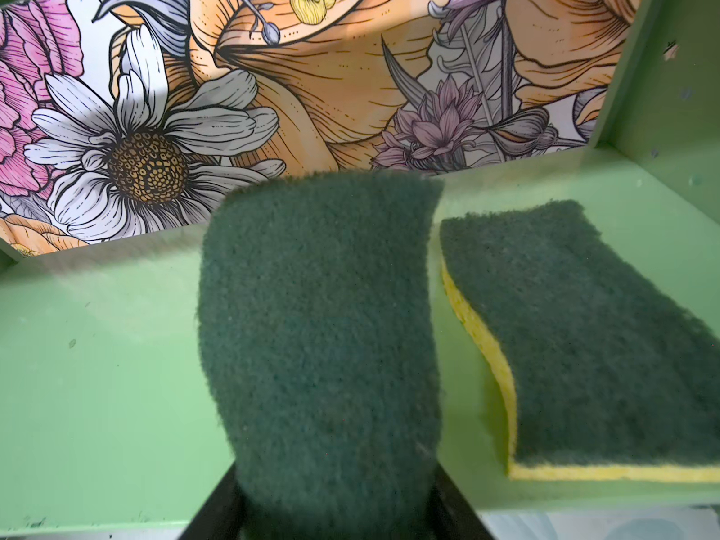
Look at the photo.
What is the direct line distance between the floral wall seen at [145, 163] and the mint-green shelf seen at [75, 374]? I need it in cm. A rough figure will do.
26 centimeters.
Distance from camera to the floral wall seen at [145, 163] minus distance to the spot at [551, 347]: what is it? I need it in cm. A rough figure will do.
23 centimeters.
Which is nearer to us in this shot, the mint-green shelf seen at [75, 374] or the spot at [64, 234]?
The mint-green shelf seen at [75, 374].
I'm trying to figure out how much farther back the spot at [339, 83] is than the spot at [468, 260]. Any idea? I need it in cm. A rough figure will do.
16 centimeters.
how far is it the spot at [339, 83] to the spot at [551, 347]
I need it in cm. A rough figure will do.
28 centimeters.
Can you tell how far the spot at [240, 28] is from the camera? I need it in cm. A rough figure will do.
27 centimeters.
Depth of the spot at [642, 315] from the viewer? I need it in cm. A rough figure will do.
11 centimeters.
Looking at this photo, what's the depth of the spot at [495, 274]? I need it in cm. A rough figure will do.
14 centimeters.
